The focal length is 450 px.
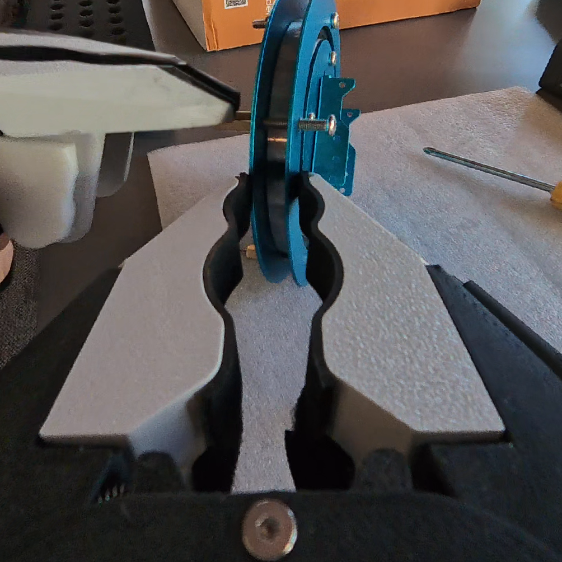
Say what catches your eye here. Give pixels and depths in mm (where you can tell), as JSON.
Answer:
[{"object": "white foam mat", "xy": [496, 289], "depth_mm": 215}, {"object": "blue two-plate disc", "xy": [319, 38]}]

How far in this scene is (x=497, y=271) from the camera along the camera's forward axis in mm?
221

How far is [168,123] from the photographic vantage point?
12.7 centimetres

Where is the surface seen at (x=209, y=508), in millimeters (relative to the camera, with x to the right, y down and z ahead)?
(-8, 25, 57)

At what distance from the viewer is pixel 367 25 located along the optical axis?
15.24 inches

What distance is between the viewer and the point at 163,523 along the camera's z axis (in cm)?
5.5

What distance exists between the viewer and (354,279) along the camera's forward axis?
0.092 m

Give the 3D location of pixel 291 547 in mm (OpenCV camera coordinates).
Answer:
(1, 28, 54)

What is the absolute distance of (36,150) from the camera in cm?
12.8

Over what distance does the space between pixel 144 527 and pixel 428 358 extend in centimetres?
4.8

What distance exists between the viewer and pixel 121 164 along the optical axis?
0.173 m

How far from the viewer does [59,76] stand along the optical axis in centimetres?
11.4
